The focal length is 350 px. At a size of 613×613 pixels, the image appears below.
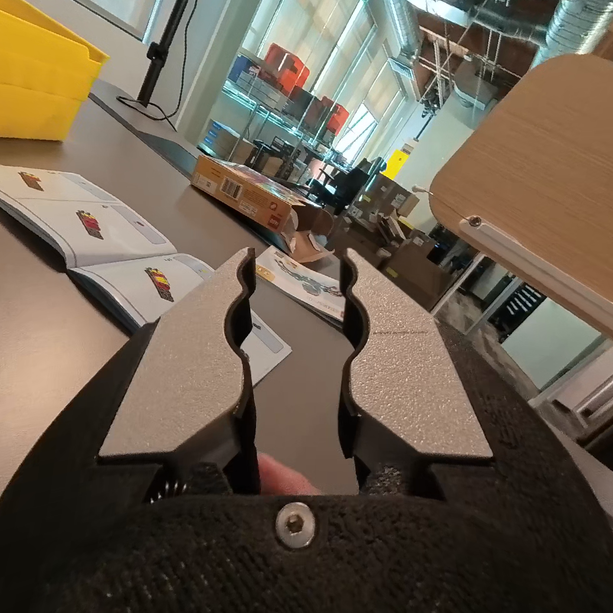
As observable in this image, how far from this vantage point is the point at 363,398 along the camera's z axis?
7.5 cm

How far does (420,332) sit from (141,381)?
0.07m

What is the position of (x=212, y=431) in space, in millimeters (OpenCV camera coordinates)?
(-19, 24, 69)

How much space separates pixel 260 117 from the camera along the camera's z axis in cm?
444.5

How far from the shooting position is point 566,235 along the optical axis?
350 mm

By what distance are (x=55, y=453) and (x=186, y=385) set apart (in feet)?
0.08

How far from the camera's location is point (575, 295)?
0.33 m

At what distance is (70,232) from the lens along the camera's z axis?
0.23 m

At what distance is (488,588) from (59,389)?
0.17 meters

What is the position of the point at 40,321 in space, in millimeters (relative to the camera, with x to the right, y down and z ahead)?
(-139, 7, 179)

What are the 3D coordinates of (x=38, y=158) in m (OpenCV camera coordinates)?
(-0.248, -0.138, 0.307)

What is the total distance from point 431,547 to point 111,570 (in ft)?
0.14

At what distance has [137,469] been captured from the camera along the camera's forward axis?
63 mm

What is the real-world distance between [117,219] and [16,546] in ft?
0.92

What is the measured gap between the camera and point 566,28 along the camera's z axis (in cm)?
301.7

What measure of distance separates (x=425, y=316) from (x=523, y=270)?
0.32 metres

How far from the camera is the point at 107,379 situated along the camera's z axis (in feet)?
0.26

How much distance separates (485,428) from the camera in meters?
0.07
